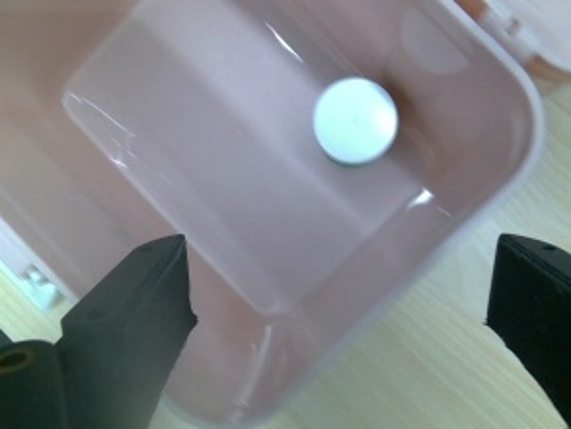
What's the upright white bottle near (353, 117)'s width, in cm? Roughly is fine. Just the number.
4
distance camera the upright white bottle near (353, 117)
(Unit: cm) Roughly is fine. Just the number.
20
